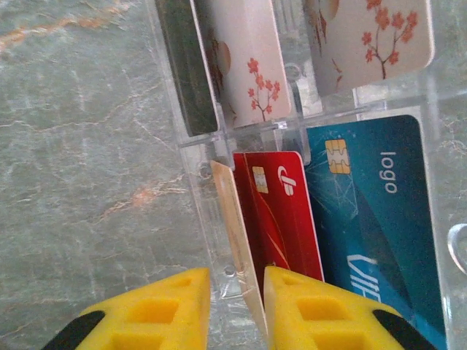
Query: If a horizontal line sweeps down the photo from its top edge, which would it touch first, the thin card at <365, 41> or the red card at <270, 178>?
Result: The thin card.
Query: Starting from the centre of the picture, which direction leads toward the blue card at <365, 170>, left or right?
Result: Right.
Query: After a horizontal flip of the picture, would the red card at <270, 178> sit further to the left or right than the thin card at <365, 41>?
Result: Right.
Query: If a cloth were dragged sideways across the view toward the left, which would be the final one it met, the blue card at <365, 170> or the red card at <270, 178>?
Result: The red card.
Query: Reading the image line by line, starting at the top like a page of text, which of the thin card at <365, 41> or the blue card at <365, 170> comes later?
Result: The blue card.
